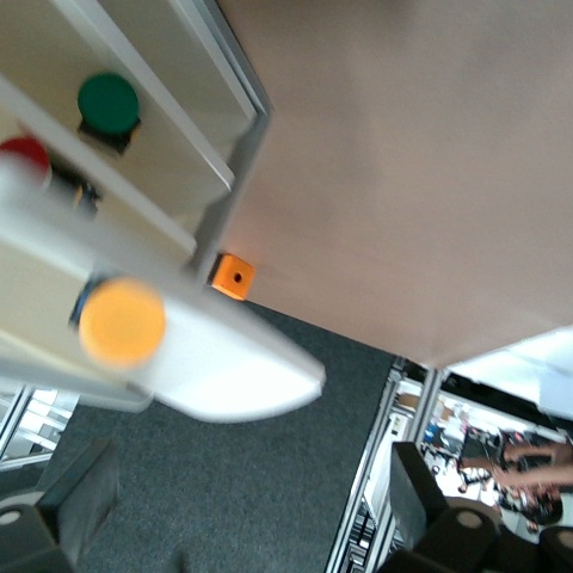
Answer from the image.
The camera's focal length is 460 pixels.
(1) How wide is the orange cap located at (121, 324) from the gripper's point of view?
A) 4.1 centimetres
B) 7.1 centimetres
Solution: A)
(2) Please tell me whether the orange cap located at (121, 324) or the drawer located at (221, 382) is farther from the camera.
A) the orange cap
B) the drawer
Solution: B)
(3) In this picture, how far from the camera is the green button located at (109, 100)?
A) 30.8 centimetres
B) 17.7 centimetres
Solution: A)
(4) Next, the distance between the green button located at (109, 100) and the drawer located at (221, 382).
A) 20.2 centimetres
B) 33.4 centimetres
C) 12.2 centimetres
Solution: A)
